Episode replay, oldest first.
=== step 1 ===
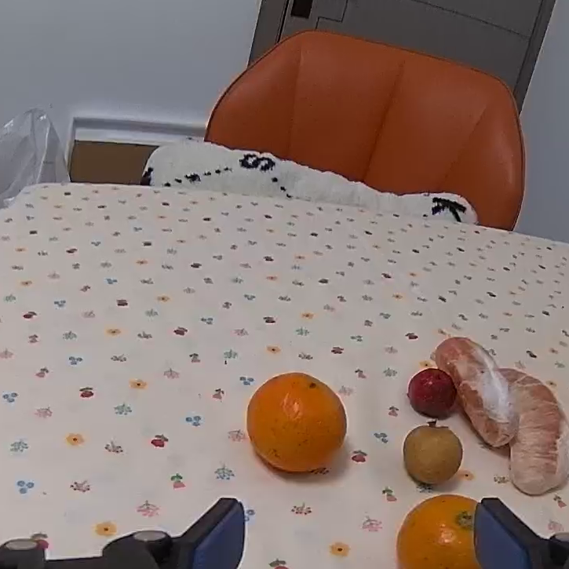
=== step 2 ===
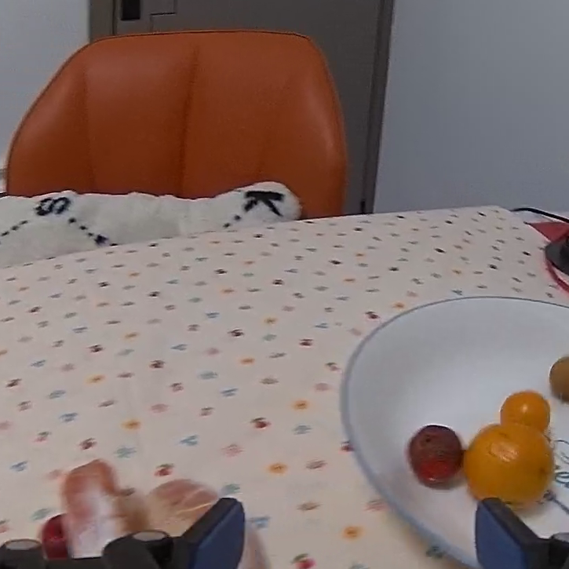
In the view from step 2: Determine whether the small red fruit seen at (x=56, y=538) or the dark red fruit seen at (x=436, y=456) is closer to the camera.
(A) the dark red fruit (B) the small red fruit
(B)
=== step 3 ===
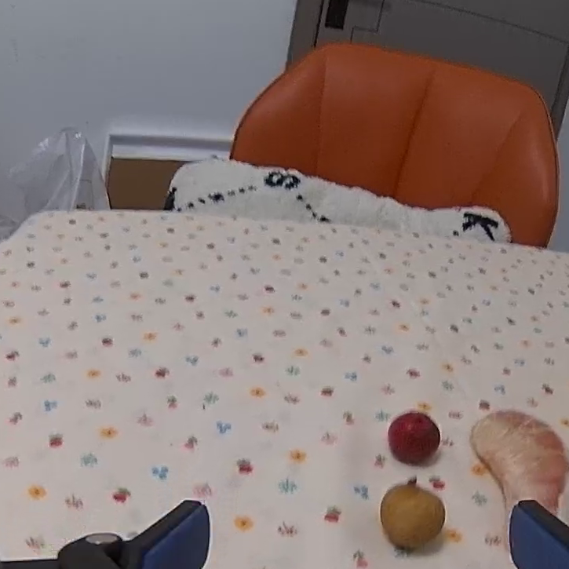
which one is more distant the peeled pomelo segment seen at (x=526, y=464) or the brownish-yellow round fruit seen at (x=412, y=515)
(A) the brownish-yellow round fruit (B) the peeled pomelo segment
(B)
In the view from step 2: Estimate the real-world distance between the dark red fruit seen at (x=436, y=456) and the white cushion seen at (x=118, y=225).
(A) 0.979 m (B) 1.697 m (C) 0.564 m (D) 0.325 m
(C)
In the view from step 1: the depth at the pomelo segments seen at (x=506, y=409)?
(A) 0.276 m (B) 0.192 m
(A)
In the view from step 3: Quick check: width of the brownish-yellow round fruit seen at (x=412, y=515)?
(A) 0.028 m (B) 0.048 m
(A)
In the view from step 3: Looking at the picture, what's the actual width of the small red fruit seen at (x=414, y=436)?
0.026 m
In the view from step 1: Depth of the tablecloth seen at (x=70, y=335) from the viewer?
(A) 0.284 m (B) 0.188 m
(A)
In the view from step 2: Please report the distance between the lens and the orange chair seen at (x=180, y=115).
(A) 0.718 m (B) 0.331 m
(A)
